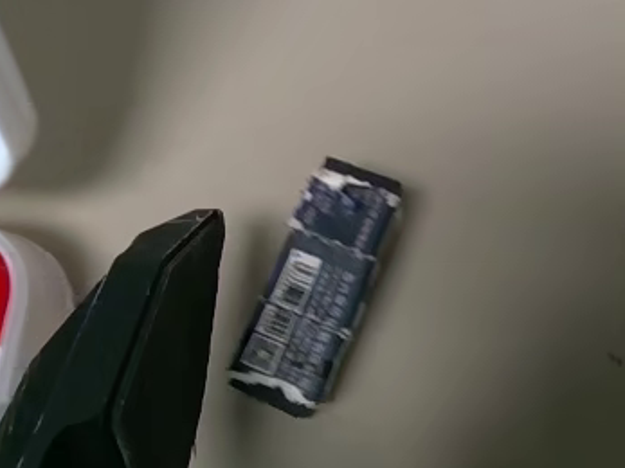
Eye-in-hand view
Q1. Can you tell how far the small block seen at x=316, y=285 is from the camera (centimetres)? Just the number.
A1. 12.0

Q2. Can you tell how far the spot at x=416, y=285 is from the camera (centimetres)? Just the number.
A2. 13.2

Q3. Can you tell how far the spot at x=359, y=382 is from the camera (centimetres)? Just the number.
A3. 12.9

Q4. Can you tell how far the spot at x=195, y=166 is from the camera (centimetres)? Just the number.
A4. 14.3

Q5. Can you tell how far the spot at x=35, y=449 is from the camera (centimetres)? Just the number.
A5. 7.4

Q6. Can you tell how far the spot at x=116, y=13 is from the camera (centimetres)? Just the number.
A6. 15.5

